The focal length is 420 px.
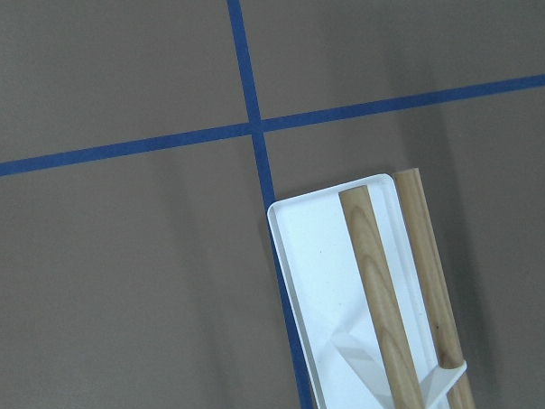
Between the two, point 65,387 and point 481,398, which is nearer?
point 65,387

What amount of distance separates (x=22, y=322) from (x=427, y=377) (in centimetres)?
29.1

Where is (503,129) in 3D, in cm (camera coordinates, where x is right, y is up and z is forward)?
(19.5, 6.3, 35.4)

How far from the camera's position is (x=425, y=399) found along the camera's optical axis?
221 millimetres

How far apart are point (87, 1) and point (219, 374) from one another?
30.9 centimetres

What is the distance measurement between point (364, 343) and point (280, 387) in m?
0.08

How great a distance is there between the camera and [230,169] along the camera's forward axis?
0.33 m

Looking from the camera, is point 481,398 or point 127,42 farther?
point 481,398

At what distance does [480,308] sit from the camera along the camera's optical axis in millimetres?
353

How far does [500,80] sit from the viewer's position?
13.93 inches

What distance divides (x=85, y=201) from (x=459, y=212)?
0.30 meters

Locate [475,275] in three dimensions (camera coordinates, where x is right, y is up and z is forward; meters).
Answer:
(0.171, -0.060, 0.353)

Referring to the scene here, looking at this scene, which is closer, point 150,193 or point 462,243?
point 150,193

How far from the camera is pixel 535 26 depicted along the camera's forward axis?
35.6 cm

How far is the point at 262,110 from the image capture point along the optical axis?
1.102ft

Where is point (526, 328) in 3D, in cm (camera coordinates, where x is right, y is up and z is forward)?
(21.7, -10.6, 35.6)

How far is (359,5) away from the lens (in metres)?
0.34

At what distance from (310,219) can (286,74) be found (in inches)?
4.66

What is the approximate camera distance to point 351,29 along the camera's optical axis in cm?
34.2

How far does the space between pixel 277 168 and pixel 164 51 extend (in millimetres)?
127

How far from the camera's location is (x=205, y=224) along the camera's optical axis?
0.33 meters
